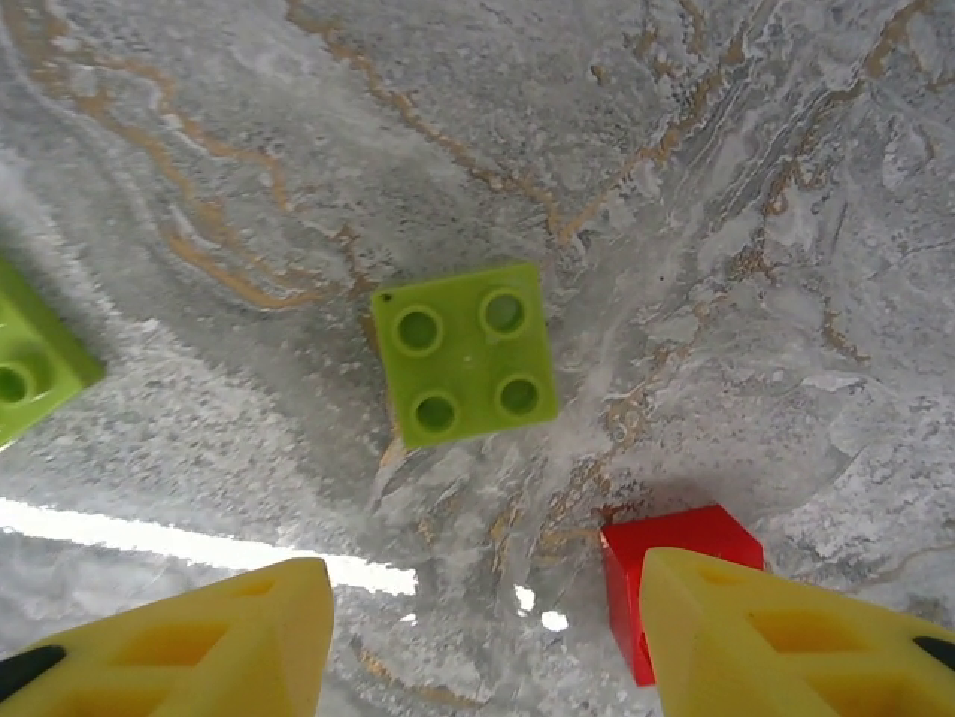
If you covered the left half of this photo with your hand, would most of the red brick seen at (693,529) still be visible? yes
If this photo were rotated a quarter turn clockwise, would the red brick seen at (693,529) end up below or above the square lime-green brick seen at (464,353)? below
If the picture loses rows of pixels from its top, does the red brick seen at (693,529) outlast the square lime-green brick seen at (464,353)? yes
